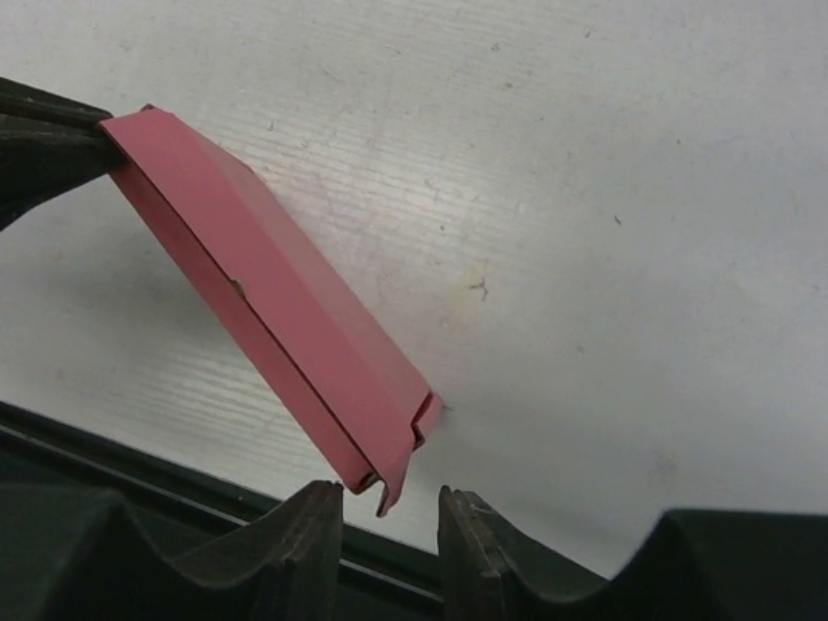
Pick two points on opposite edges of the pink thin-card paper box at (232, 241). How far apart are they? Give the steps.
Real size ≈ 12.5 cm
Opposite edges: (132, 115), (408, 461)
Size in pixels = √((408 - 132)² + (461 - 115)²) = 443 px
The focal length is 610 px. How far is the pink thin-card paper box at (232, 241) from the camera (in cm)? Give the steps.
Distance from the camera = focal length × real size / size in pixels = 610 × 12.5 / 443 = 17.2 cm
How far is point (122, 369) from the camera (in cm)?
25.7
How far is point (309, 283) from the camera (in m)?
0.180
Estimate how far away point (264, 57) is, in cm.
26.3
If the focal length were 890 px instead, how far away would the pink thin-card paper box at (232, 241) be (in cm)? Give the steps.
Distance from the camera = focal length × real size / size in pixels = 890 × 12.5 / 443 = 25.1 cm
